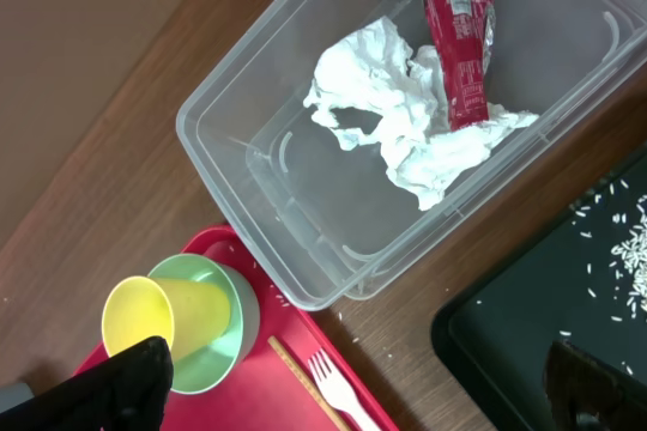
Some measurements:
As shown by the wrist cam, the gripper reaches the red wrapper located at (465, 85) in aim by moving up.
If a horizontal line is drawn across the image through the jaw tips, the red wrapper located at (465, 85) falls above it.
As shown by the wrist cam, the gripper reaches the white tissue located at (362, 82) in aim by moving up.
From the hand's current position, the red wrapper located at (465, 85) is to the right.
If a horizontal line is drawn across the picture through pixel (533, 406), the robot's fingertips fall above it.
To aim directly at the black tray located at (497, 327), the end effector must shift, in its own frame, down.
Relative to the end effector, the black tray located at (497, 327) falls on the right.
